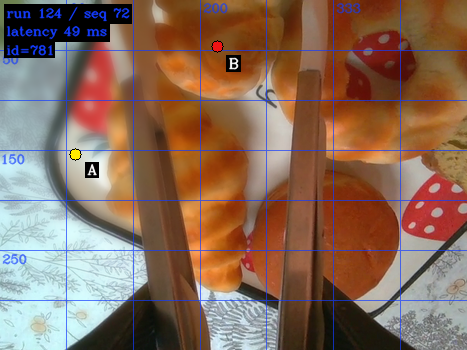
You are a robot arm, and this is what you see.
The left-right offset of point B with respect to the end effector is 0.008 m left.
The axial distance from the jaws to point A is 0.104 m.
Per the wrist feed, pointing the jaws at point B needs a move up.
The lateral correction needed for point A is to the left.
